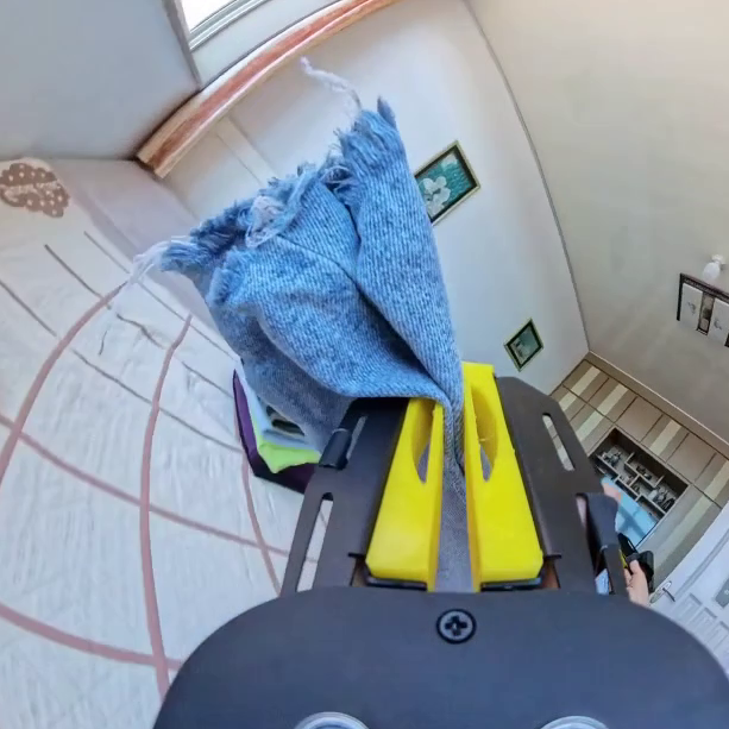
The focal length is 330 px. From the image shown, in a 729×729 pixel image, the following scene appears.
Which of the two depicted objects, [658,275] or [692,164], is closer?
[692,164]

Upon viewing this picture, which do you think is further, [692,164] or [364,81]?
[364,81]

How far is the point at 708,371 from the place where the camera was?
199.7cm

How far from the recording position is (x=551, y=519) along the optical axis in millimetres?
61

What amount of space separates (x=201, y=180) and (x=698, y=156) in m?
2.911

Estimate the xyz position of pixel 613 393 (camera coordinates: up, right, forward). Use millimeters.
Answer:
(-383, 3307, 3615)

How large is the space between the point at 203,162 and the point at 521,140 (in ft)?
7.750

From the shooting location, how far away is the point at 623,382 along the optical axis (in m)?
3.524

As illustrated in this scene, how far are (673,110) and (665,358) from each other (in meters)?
2.622

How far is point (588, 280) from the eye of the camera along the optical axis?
2.939m

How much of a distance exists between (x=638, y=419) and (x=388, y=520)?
15.499ft

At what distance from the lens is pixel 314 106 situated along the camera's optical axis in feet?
5.641

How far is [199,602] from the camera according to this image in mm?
331

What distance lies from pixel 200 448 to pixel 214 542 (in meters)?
0.194

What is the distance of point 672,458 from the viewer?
2726 millimetres

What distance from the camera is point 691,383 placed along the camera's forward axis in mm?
2331

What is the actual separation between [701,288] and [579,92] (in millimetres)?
1679

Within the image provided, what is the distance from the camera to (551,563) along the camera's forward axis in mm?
54

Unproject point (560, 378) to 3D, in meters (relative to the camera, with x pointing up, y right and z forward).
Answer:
(-0.196, 2.735, 4.115)

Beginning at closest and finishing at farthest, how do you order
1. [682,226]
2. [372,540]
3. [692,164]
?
[372,540]
[692,164]
[682,226]

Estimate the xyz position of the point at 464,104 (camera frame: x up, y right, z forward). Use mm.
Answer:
(1901, 609, 1908)

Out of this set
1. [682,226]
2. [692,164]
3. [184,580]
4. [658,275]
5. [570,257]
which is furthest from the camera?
[570,257]

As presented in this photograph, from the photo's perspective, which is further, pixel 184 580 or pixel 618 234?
pixel 618 234
